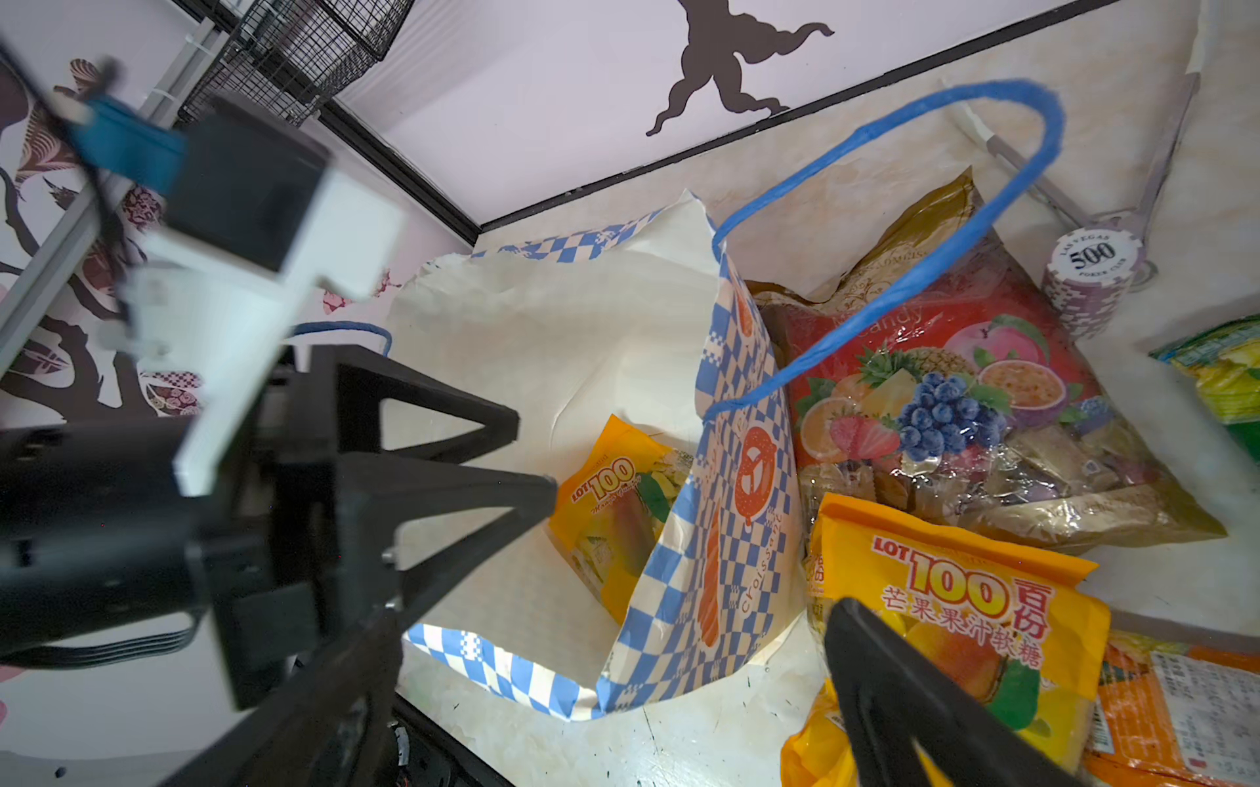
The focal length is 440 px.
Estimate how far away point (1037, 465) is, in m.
0.26
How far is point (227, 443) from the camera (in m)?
0.12
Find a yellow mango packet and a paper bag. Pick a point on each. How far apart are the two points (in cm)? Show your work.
Yellow mango packet: at (619, 496), depth: about 41.2 cm
Paper bag: at (584, 326), depth: about 43.2 cm
Difference across the image: about 15.4 cm
Depth difference = 43.2 - 41.2 = 2.0 cm
Total distance = sqrt(difference across the image^2 + depth difference^2) = sqrt(15.4^2 + 2.0^2) = 15.5 cm
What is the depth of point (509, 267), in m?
0.32
